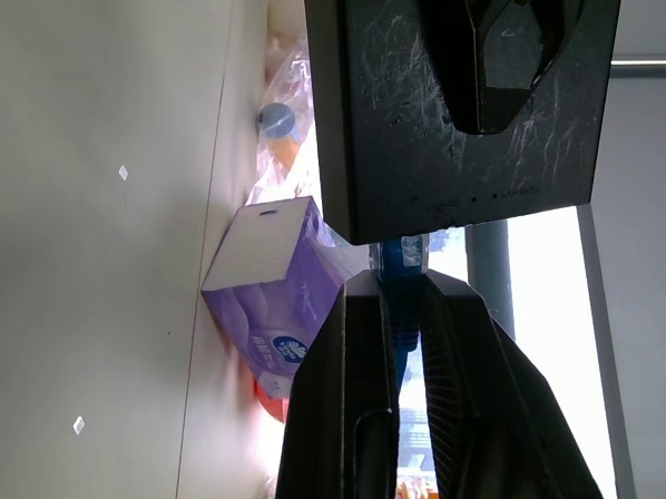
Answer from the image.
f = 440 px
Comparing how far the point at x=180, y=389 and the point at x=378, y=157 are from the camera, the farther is the point at x=180, y=389.
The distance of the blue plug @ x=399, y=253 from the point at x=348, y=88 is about 3.3 cm.
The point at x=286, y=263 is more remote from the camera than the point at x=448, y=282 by 17.6 cm.
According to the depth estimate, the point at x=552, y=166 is 8.3 cm from the camera.
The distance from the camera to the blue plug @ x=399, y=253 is 8.5 cm.
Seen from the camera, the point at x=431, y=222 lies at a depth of 7.9 cm.
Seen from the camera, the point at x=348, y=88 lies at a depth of 6.6 cm.
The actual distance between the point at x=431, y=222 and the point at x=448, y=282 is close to 1.3 cm.
